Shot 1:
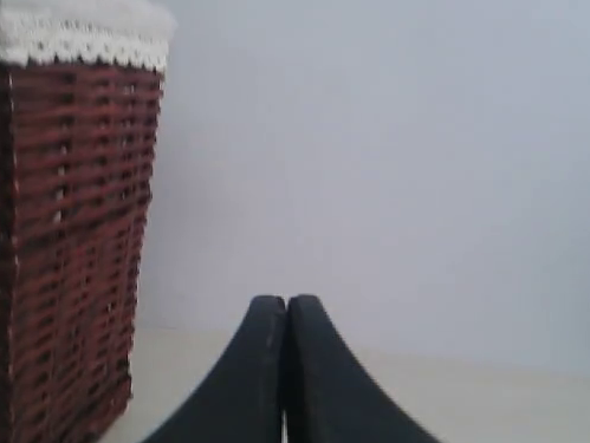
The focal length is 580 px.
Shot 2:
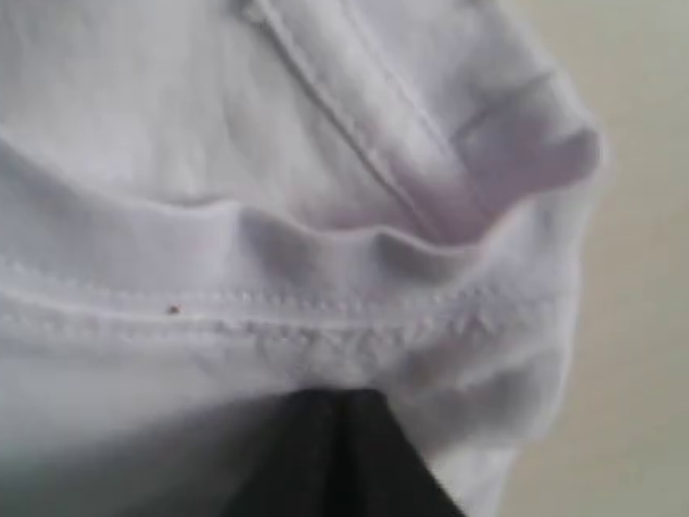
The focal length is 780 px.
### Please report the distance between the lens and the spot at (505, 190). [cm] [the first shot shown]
It's roughly 68.4 cm from the lens.

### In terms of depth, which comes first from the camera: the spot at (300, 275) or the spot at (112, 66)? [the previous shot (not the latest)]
The spot at (112, 66) is the nearer one.

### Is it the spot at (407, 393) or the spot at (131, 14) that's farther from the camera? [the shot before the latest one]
Farther: the spot at (407, 393)

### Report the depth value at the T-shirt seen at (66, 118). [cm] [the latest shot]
Roughly 9.4 cm from the viewpoint.

